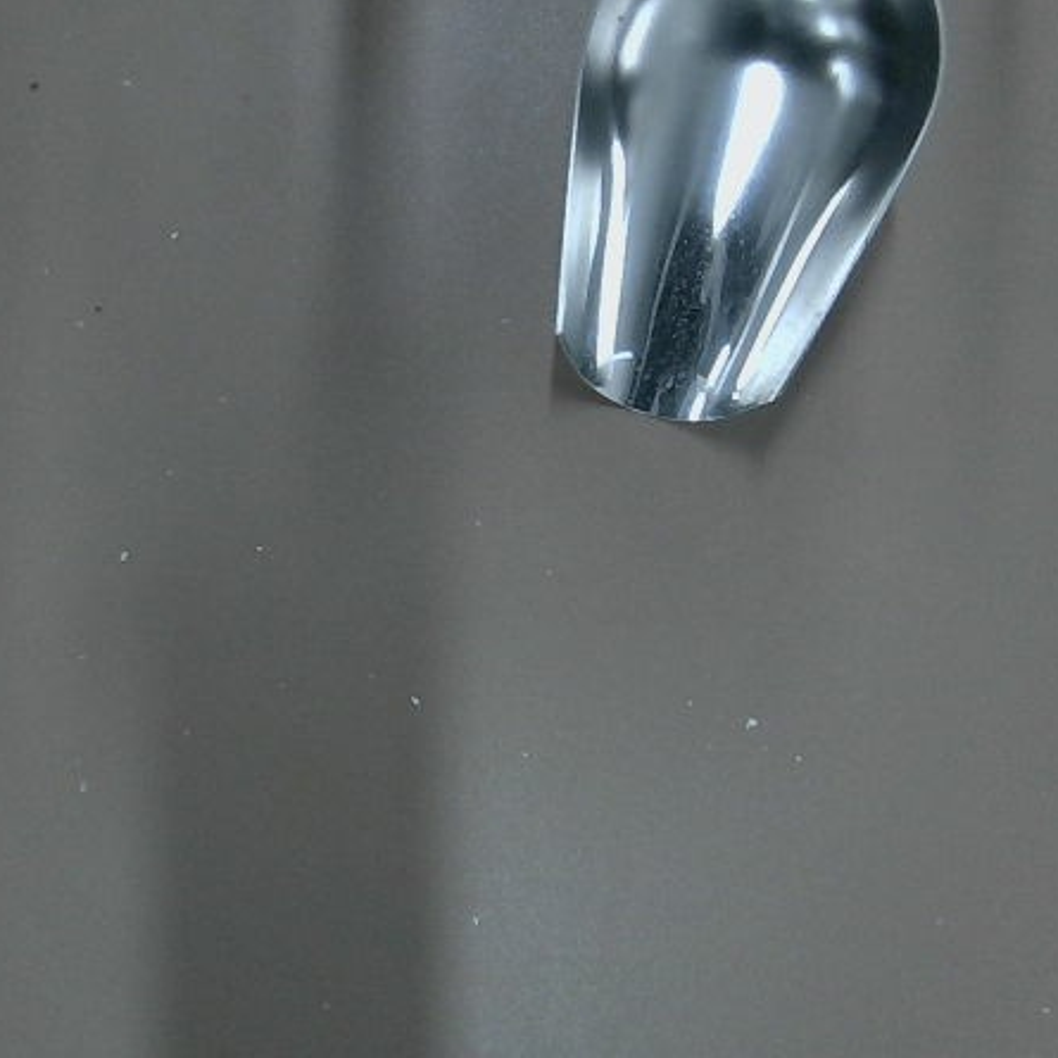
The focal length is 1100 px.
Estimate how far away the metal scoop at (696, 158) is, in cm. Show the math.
Physical size ≈ 9.1 cm
Opposite edges: (573, 143), (897, 183)
Apparent size = √((897 - 573)² + (183 - 143)²) = 326 px
Depth = focal length × physical size / apparent size = 1100 × 9.1 / 326 = 30.7 cm
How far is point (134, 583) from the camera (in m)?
0.350
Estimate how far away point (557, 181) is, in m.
0.346
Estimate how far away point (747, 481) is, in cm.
33.9
